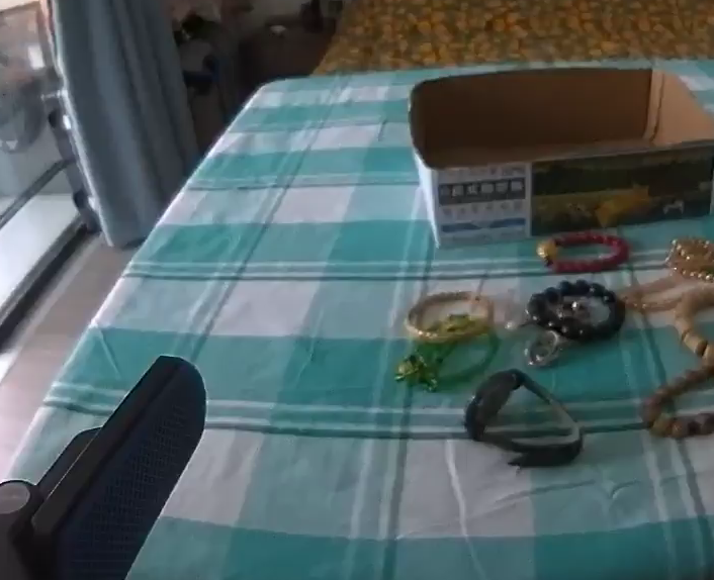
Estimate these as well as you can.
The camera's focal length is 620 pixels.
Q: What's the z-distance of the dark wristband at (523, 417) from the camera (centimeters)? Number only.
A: 39.6
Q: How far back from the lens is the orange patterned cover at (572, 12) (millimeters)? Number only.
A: 2109
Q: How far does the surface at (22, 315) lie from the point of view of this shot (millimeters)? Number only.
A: 1912
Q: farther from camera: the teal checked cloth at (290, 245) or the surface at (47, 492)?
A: teal checked cloth at (290, 245)
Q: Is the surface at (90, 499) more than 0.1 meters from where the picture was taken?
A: No.
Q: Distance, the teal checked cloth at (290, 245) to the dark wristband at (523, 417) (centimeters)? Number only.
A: 30.2
